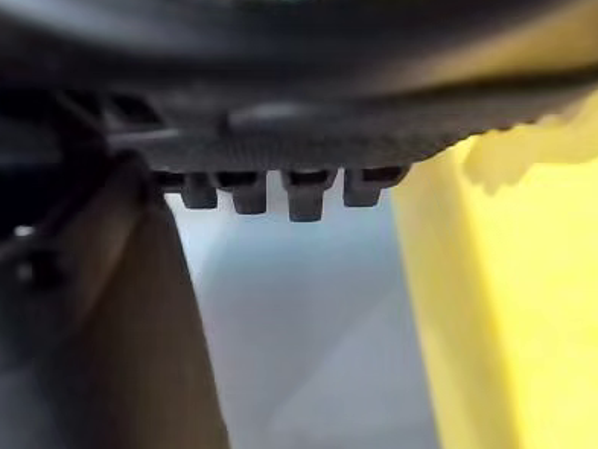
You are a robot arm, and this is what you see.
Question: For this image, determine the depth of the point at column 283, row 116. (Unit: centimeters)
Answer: 6.0 cm.

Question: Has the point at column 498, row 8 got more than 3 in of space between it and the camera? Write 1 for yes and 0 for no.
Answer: 0

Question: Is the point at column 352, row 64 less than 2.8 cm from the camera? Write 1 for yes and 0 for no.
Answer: 0

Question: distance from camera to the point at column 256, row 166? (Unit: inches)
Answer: Looks like 3.2 in.

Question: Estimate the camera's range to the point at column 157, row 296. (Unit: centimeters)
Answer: Looks like 6.3 cm.

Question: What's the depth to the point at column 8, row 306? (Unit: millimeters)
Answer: Close to 40 mm.

